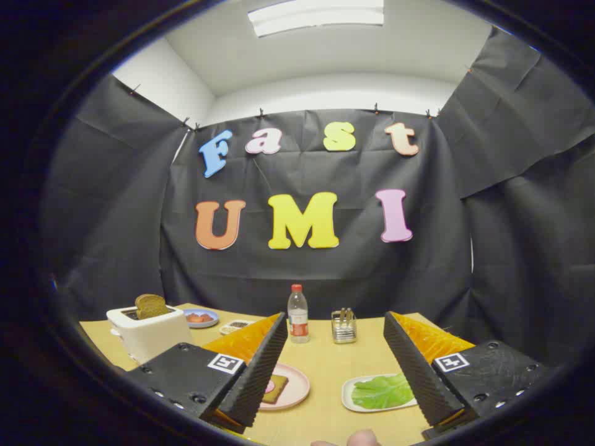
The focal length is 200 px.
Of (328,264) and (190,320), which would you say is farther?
(328,264)

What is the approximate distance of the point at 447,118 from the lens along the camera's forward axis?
2.638 ft

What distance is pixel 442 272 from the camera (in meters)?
0.786

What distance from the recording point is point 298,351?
19.13 inches

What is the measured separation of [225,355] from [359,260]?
92.4 cm

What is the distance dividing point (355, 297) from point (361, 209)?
51.7 centimetres

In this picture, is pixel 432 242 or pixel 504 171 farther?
pixel 432 242

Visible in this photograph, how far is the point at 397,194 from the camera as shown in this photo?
94.9cm

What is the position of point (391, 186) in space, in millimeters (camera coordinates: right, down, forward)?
(496, -233, 973)

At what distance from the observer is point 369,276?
0.899 m

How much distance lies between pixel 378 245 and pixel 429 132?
903mm

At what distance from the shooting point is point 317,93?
1299 millimetres

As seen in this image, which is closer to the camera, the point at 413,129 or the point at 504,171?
the point at 504,171

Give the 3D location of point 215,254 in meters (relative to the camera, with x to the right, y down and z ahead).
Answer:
(-0.467, 0.197, 1.044)

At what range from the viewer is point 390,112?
1.066 meters

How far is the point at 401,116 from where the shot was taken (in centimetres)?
104.1

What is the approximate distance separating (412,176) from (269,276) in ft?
3.221
